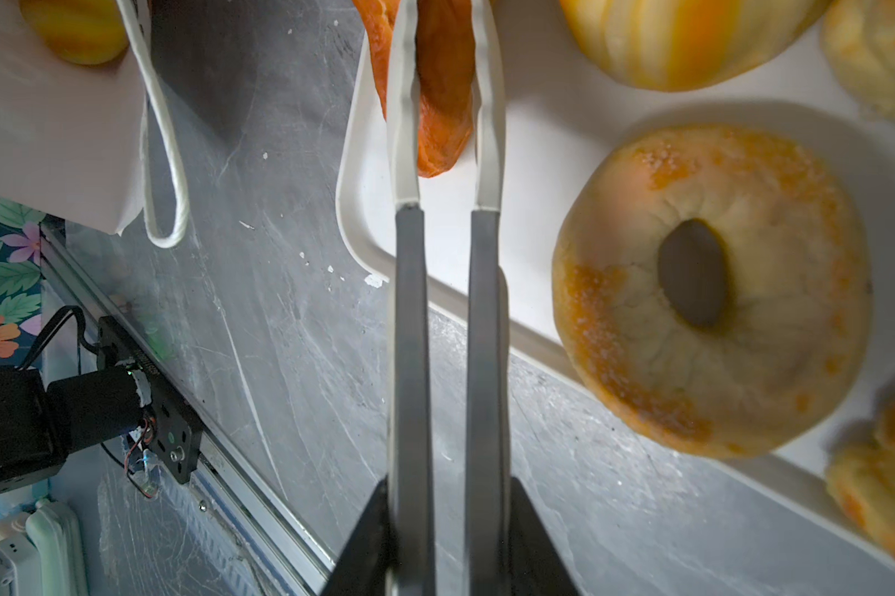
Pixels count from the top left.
### Splitting the image with a vertical line between the yellow ribbed pastry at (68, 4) and the yellow bun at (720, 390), is the yellow ribbed pastry in the left or right part? Answer in JSON.
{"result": "left"}

### Of the orange-brown loaf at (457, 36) or the yellow ribbed pastry, which would a left-moving sweep hit last? Answer in JSON.
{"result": "the yellow ribbed pastry"}

### If a hook dragged the yellow bun horizontally until it lined up with the picture's centre, would it move right or left? Answer in JSON.
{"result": "left"}

### Towing the yellow bun and the yellow ribbed pastry away from the lens together, is the yellow ribbed pastry the trailing one? Answer in JSON.
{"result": "no"}

### Would the camera flash's light be weaker by the time it reached the orange-brown loaf than at the yellow ribbed pastry? Answer in JSON.
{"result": "no"}

